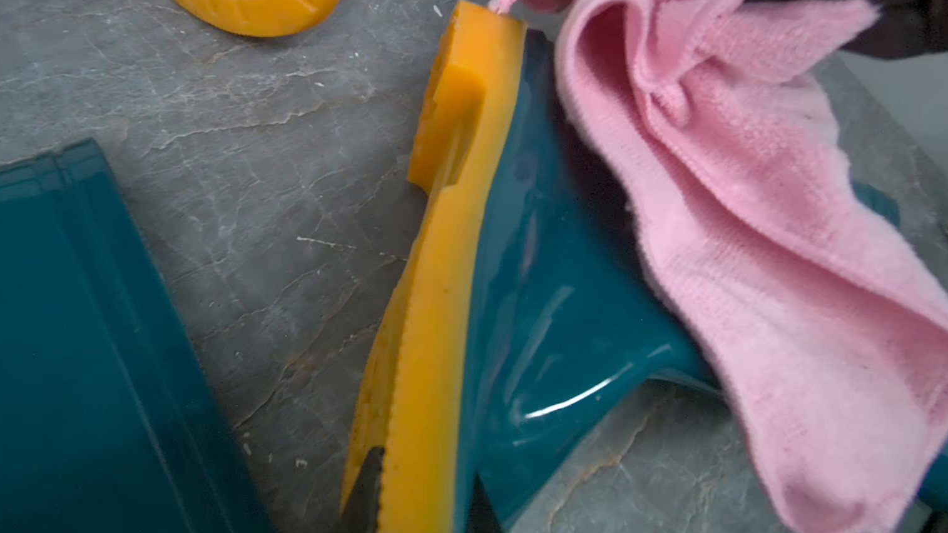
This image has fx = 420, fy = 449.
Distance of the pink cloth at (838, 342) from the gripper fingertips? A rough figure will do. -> The fingertips are 15 cm from the pink cloth at (838, 342).
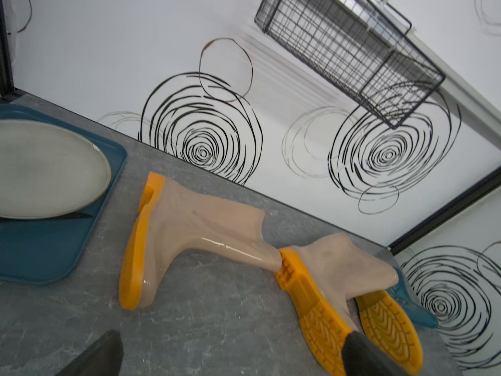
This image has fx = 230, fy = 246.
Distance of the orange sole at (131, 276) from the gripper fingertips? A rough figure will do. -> The fingertips are 21 cm from the orange sole at (131, 276).
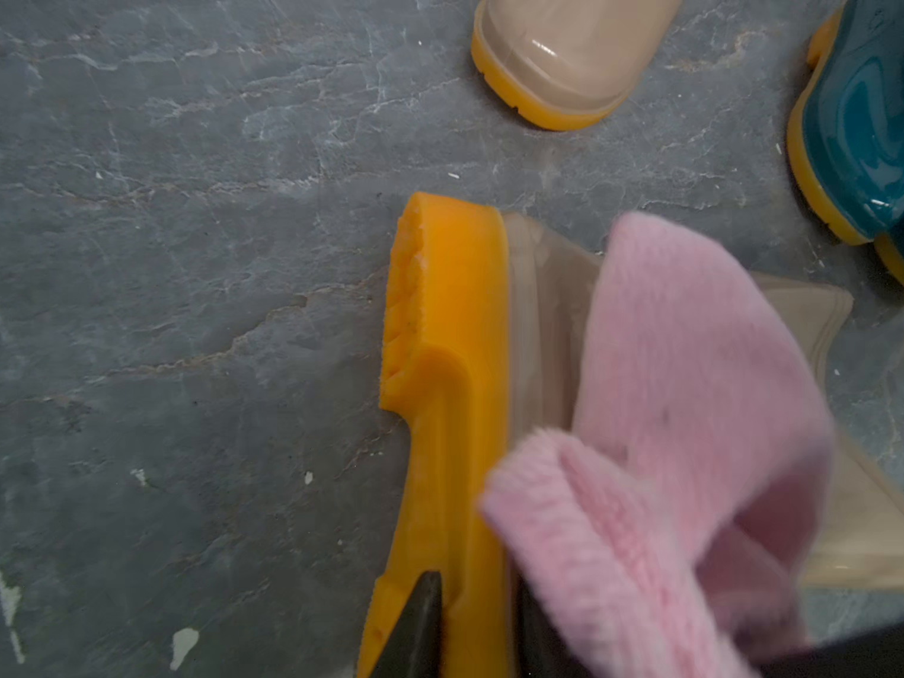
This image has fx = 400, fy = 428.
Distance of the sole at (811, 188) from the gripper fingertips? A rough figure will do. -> The fingertips are 35 cm from the sole at (811, 188).
